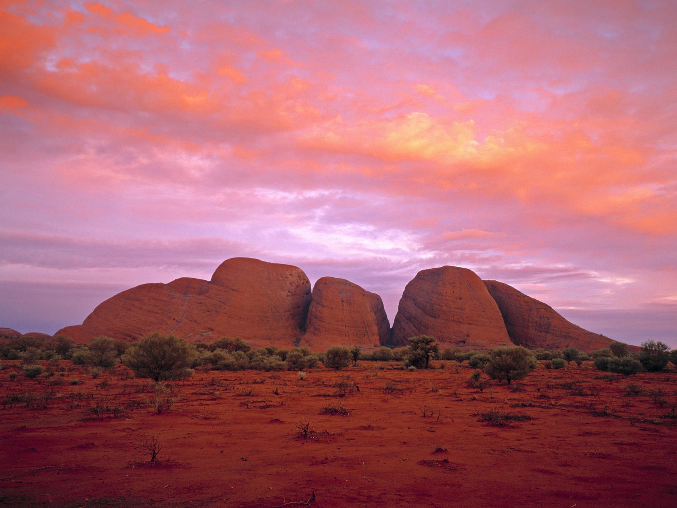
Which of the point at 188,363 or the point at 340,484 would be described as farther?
the point at 188,363

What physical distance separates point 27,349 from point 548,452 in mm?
36264

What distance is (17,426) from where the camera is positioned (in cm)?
784

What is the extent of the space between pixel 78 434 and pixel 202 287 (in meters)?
53.3

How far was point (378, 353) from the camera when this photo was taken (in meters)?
35.2

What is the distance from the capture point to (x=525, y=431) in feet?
26.7

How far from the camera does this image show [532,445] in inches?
274

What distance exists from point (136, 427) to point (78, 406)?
11.8 ft

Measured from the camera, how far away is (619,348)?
27088 millimetres

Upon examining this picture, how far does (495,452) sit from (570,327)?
56834 millimetres

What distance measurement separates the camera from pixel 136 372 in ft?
48.6

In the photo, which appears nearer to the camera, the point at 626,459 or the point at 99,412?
the point at 626,459

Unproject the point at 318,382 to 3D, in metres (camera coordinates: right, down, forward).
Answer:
(-0.87, 5.71, 16.67)

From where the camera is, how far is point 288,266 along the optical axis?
67573 millimetres

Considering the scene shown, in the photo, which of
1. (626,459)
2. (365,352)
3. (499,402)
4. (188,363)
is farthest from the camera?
(365,352)

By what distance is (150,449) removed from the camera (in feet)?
19.8

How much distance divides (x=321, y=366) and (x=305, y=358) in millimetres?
3106

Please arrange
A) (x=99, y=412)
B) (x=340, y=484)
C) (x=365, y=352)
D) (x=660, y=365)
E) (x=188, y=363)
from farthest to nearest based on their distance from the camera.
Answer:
(x=365, y=352) > (x=660, y=365) > (x=188, y=363) > (x=99, y=412) > (x=340, y=484)

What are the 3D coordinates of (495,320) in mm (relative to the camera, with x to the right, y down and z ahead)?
(23522, 10209, 56632)

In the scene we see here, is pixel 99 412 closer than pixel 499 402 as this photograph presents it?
Yes

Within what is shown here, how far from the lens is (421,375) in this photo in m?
20.6

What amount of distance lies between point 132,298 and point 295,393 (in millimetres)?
49812

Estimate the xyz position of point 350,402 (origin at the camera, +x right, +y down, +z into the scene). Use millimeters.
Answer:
(384, 4633, 11646)
